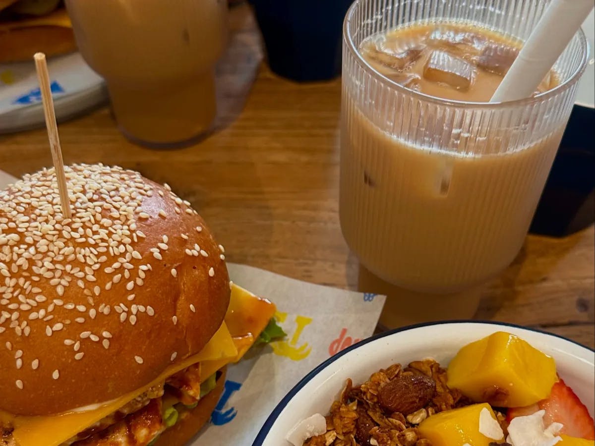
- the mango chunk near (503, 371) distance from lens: 30.4cm.
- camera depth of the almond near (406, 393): 31.4cm.
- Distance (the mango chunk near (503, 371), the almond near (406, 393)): 3.4cm.
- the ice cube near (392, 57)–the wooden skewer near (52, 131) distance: 13.0cm.
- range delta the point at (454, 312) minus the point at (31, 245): 7.3cm.
